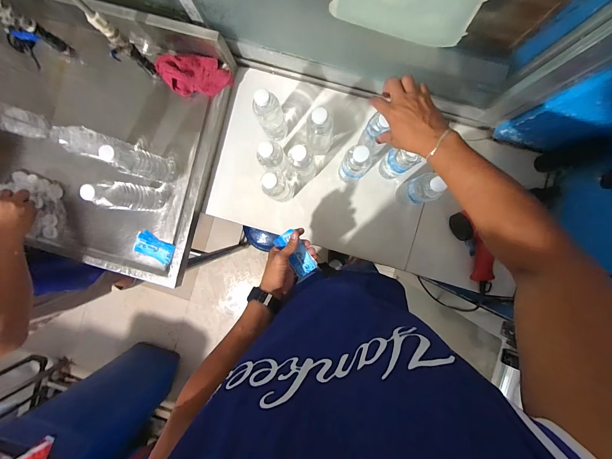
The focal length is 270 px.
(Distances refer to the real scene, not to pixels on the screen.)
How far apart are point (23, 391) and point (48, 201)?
4.327 ft

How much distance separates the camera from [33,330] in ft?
2.595

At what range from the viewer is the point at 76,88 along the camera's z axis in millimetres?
744

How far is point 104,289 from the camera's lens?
103.5cm

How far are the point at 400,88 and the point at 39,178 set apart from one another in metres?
0.906

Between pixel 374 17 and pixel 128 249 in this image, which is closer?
pixel 374 17

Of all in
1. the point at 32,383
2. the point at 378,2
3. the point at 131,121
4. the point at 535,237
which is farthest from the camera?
the point at 32,383

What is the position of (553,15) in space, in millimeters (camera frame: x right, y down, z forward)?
(556, -481, 611)

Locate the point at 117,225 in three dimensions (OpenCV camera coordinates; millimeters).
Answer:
(-514, -10, 740)

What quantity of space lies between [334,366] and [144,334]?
1.604 metres

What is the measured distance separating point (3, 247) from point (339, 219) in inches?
30.43

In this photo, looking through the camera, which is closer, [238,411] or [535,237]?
[238,411]

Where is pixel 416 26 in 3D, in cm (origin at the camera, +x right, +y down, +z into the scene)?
(20.0, -36.5, 48.9)

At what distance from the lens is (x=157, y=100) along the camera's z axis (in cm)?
74.4

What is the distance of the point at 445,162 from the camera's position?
416 mm

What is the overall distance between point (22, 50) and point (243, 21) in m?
0.601

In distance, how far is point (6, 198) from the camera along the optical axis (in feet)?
2.046

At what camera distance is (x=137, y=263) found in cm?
72.0

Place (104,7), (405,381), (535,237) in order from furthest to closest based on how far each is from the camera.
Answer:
(104,7) → (535,237) → (405,381)

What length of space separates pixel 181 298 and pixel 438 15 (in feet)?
5.263

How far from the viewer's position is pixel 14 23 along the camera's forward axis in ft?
1.908

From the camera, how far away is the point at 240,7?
57.2cm

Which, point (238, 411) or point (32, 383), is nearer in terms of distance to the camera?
point (238, 411)
